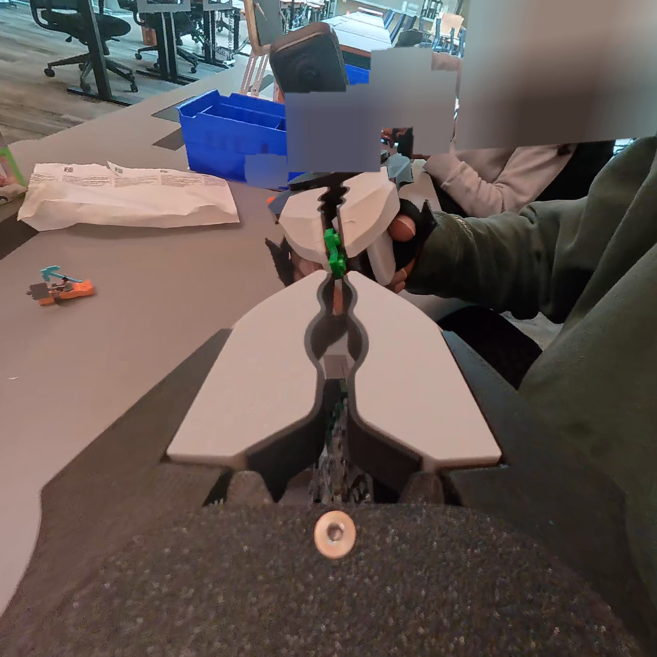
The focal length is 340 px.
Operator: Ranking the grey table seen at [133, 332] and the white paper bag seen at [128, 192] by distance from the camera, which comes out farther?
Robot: The white paper bag.
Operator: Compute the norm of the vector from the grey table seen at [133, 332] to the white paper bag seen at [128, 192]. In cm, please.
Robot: 26.9 cm.
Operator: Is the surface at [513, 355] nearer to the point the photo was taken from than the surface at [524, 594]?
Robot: No.
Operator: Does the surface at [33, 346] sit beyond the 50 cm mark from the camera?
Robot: No.
